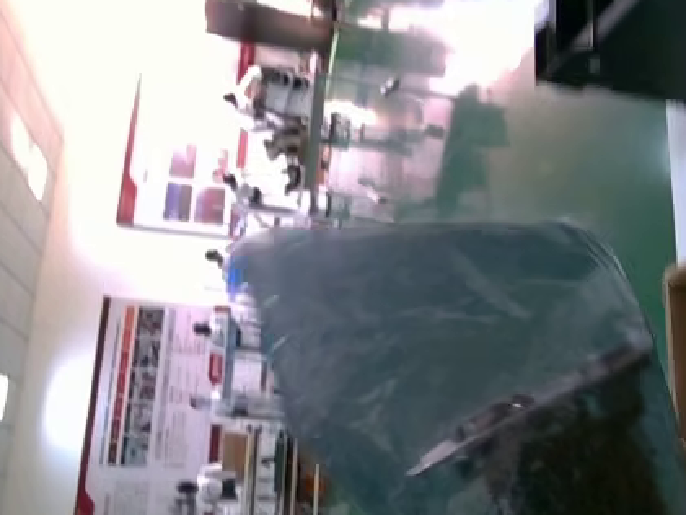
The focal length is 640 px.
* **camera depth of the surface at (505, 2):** 3.19 metres
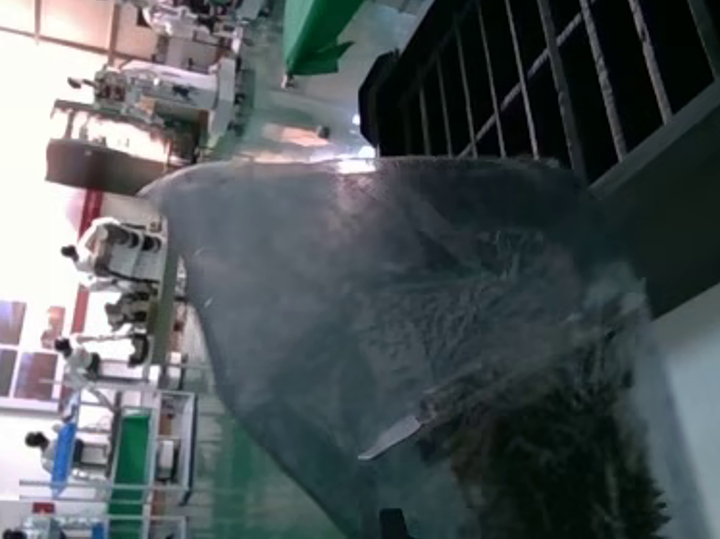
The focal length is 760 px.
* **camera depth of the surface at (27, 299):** 8.05 metres
